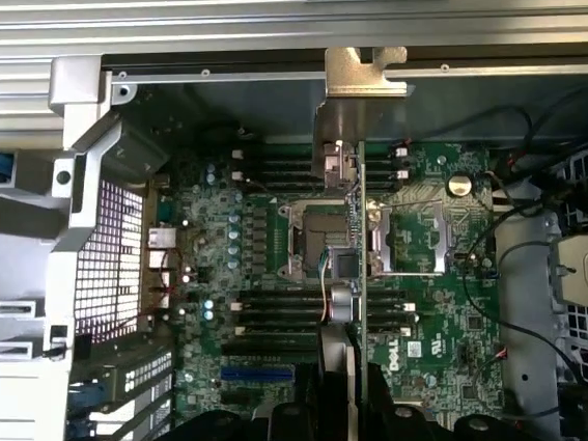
distance camera to pixel x=278, y=106 ... 28.9 cm
true distance pixel x=278, y=106 to pixel x=238, y=214 ... 12.4 cm
pixel x=560, y=48 z-depth ... 22.7 cm
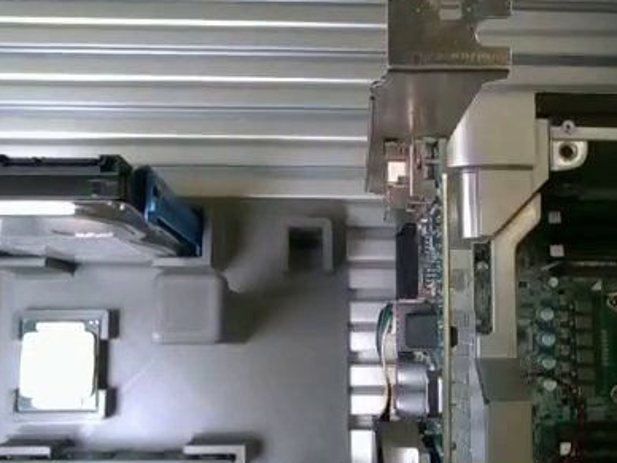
distance camera to pixel x=481, y=457 ... 22.4 cm
true distance pixel x=64, y=163 to pixel x=283, y=120 ... 18.9 cm
pixel x=293, y=45 z-depth ... 43.1 cm
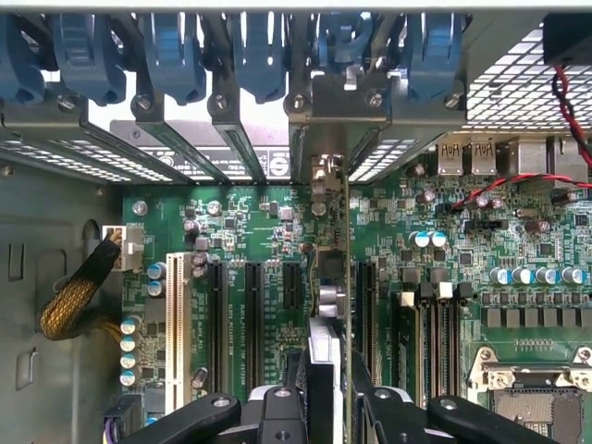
distance camera to pixel x=144, y=378 ... 20.0 cm
true distance the blue retention clips near x=259, y=55 to the motherboard near x=268, y=223 ... 12.9 cm
the motherboard near x=268, y=223 z-depth ... 20.6 cm
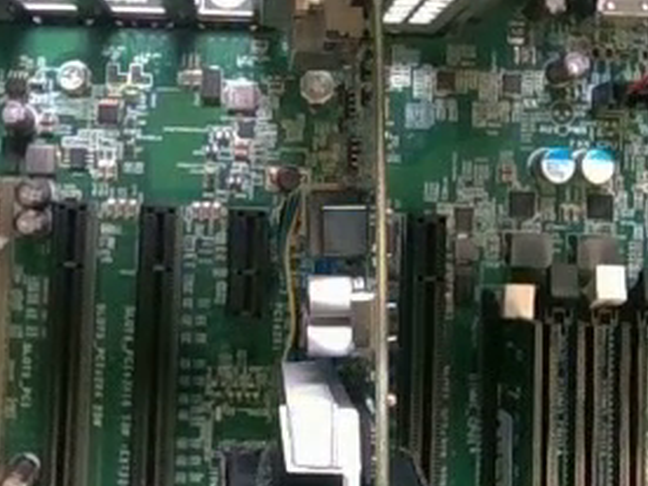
distance camera to pixel x=637, y=5 ... 21.0 cm
true distance pixel x=261, y=292 to pixel x=210, y=435 ... 3.6 cm
pixel x=261, y=292 z-depth ... 21.6 cm
